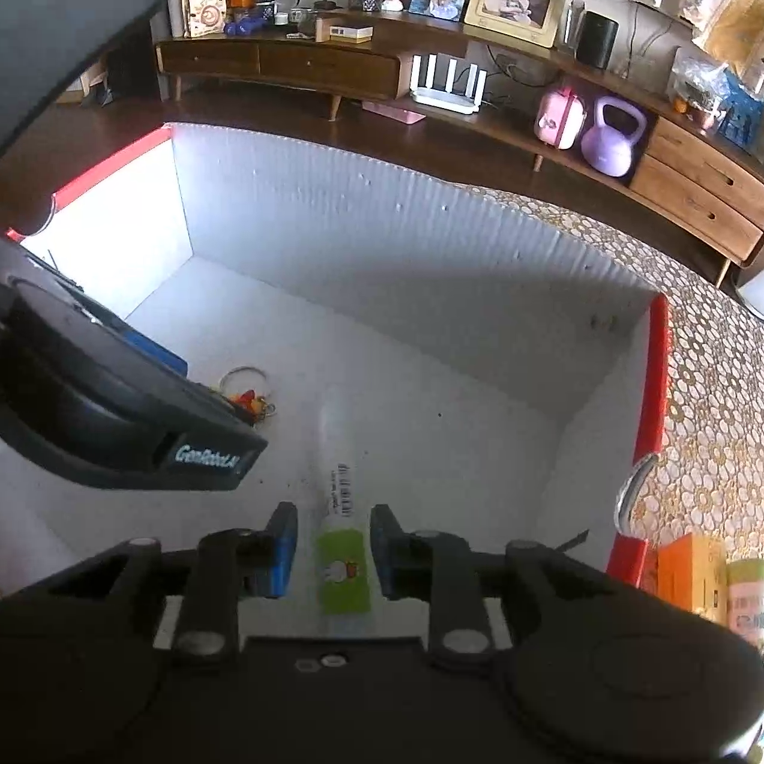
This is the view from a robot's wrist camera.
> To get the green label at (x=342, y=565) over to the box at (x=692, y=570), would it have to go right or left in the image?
right
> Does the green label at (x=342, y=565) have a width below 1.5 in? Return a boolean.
true
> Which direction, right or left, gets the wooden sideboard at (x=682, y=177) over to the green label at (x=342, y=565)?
left
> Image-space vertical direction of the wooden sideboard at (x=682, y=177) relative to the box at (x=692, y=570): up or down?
up
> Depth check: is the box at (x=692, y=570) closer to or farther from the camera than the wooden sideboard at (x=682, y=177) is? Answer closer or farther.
closer
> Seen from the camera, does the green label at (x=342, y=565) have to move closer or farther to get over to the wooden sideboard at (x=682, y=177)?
farther
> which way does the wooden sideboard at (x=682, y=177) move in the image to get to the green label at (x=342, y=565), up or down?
down
